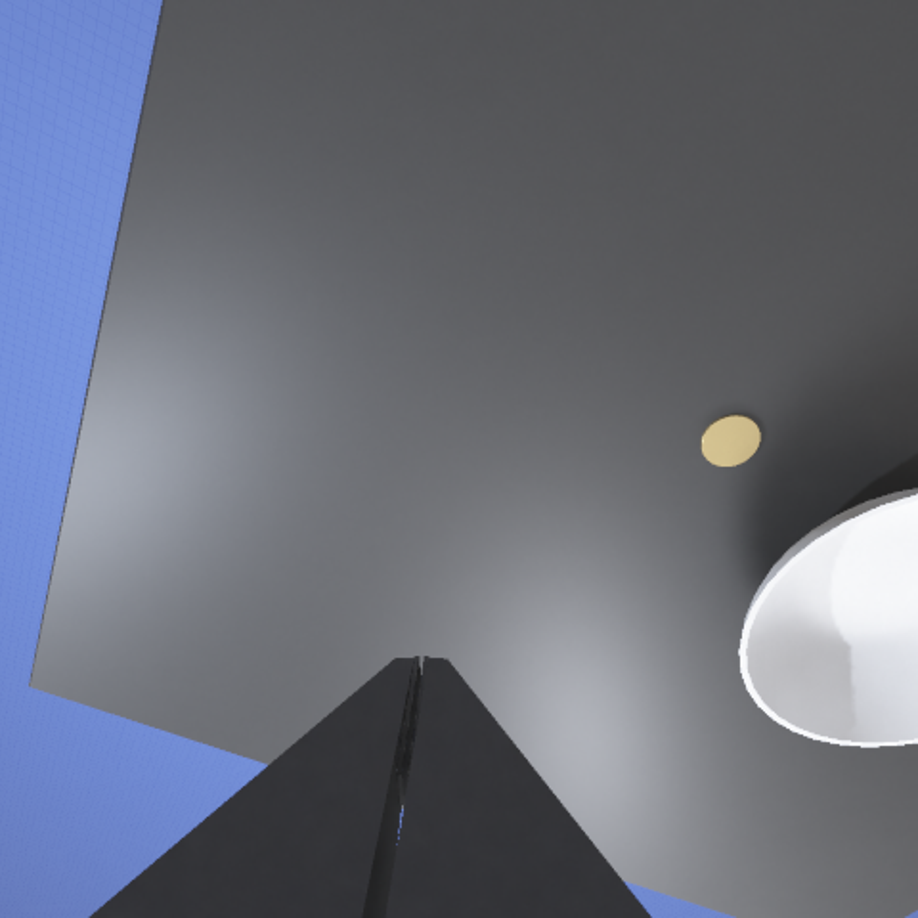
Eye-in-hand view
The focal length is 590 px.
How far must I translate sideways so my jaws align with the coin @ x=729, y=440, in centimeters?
11.5 centimeters to the right.

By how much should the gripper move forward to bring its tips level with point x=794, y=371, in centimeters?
17.5 centimeters or so.

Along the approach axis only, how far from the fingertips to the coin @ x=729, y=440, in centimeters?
Approximately 17.4 centimeters.

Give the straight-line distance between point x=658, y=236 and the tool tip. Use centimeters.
I estimate 19.4 centimeters.

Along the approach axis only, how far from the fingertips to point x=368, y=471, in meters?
0.179 meters from the fingertips.

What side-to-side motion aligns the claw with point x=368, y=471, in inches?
Best guess: 2.0 inches to the left.

